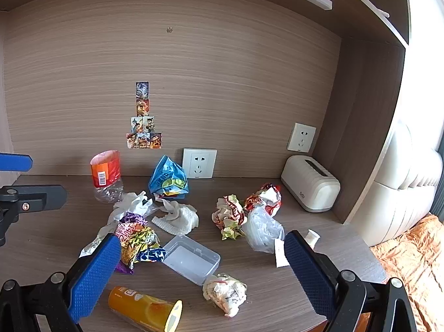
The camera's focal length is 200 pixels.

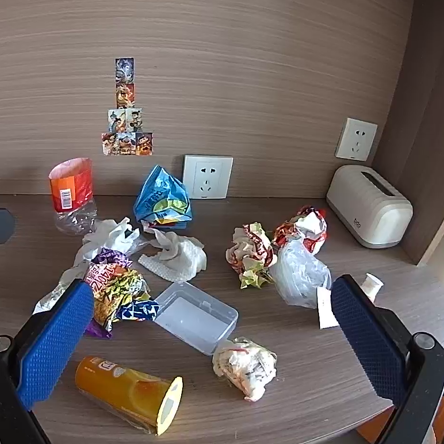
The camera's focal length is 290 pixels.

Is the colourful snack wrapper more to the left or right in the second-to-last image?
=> left
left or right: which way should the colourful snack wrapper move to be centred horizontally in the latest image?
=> right
